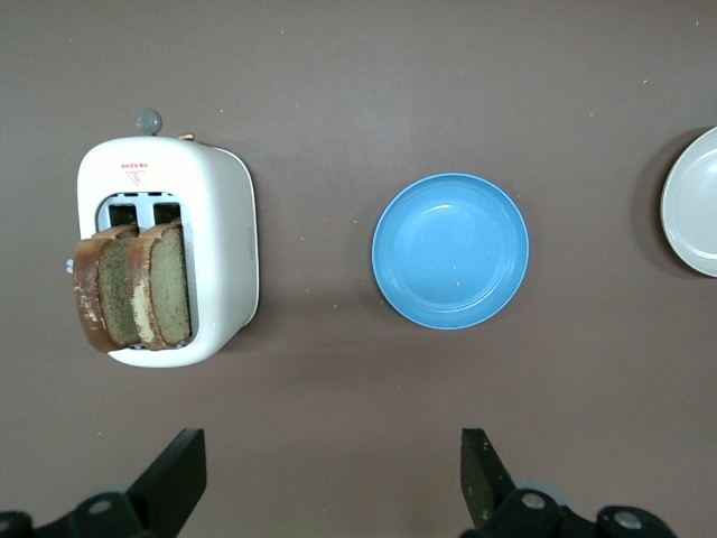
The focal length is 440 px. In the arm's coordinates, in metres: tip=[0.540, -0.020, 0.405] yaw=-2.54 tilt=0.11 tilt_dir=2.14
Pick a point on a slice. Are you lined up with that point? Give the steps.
Slice: at (101, 254)
Going straight down, the gripper lands at: (355, 258)
Error right in the picture ≈ -0.203 m
Error up in the picture ≈ 0.042 m
Picture right, in the arm's axes = (cos(yaw), sin(yaw)) = (cos(-2.54), sin(-2.54)) = (-0.824, -0.566)
Picture up, in the arm's axes = (-sin(yaw), cos(yaw)) = (0.566, -0.824)
Move = error right × picture right + error up × picture up = -0.203 × (-0.824, -0.566) + 0.042 × (0.566, -0.824) = (0.191, 0.080) m
Goal = tip + move = (0.540, -0.020) + (0.191, 0.080) = (0.731, 0.060) m
Distance to move = √(0.191² + 0.080²) = 0.207 m
Lined up (within 0.02 m)? 0.207 ≥ 0.02, so no
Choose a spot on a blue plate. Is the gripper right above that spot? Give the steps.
Blue plate: at (449, 254)
Going straight down, the gripper lands at: (355, 258)
Error right in the picture ≈ 0.122 m
Error up in the picture ≈ 0.004 m
Picture right, in the arm's axes = (cos(yaw), sin(yaw)) = (cos(-2.54), sin(-2.54)) = (-0.824, -0.566)
Picture up, in the arm's axes = (-sin(yaw), cos(yaw)) = (0.566, -0.824)
Move = error right × picture right + error up × picture up = 0.122 × (-0.824, -0.566) + 0.004 × (0.566, -0.824) = (-0.098, -0.072) m
Goal = tip + move = (0.540, -0.020) + (-0.098, -0.072) = (0.442, -0.092) m
Distance to move = √((-0.098)² + (-0.072)²) = 0.122 m
Lined up (within 0.02 m)? 0.122 ≥ 0.02, so no
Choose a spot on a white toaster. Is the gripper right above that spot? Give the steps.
White toaster: at (148, 179)
Going straight down, the gripper lands at: (355, 258)
Error right in the picture ≈ -0.184 m
Error up in the picture ≈ 0.102 m
Picture right, in the arm's axes = (cos(yaw), sin(yaw)) = (cos(-2.54), sin(-2.54)) = (-0.824, -0.566)
Picture up, in the arm's axes = (-sin(yaw), cos(yaw)) = (0.566, -0.824)
Move = error right × picture right + error up × picture up = -0.184 × (-0.824, -0.566) + 0.102 × (0.566, -0.824) = (0.209, 0.020) m
Goal = tip + move = (0.540, -0.020) + (0.209, 0.020) = (0.749, 0.000) m
Distance to move = √(0.209² + 0.020²) = 0.210 m
Lined up (within 0.02 m)? 0.210 ≥ 0.02, so no
